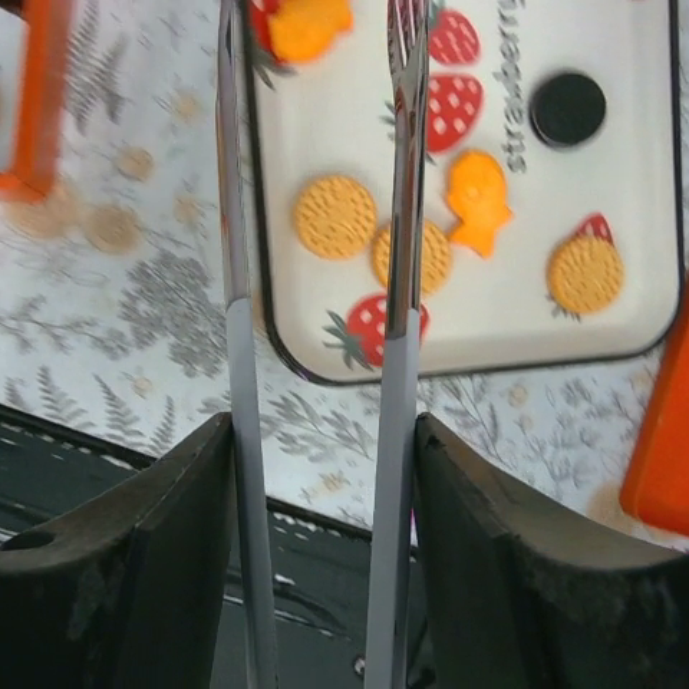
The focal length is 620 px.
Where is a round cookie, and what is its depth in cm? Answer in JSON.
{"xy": [586, 273], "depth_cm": 38.3}
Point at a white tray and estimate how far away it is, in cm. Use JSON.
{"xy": [497, 329], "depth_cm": 38.9}
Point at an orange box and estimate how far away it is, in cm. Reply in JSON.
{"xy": [23, 183], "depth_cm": 30.3}
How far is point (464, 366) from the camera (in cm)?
38.5
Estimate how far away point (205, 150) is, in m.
0.357
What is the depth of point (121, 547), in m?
0.072
